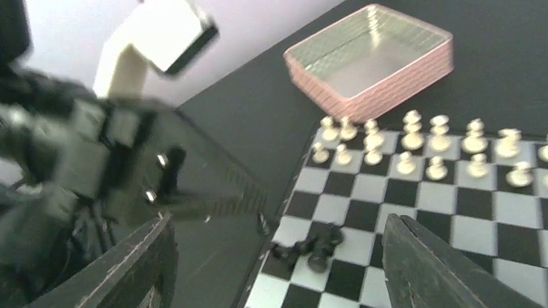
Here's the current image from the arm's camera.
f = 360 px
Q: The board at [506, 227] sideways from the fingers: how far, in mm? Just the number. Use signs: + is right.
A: 192
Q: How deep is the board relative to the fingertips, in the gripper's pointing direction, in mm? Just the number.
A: 154
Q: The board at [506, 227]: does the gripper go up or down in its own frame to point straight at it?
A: down
